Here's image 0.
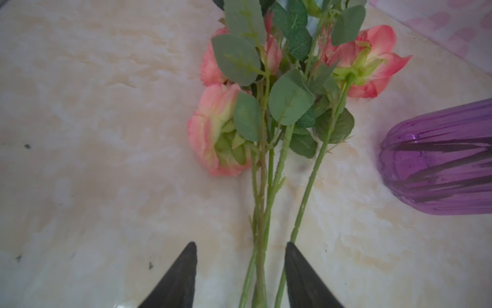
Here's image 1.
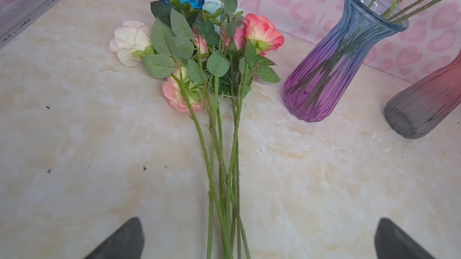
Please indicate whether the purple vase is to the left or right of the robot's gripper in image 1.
right
